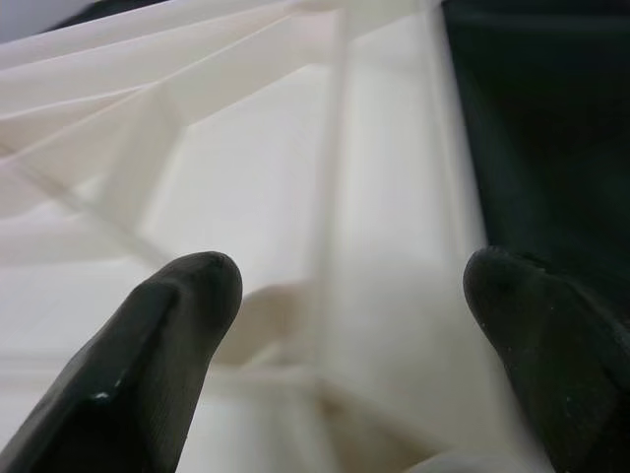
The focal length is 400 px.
the spot at x=184, y=280 observed depth (cm) ... 8
range to the spot at x=609, y=439 (cm) ... 6
the spot at x=535, y=297 depth estimate (cm) ... 8
the spot at x=571, y=351 depth value (cm) ... 7
the spot at x=590, y=299 distance from lens (cm) ... 7
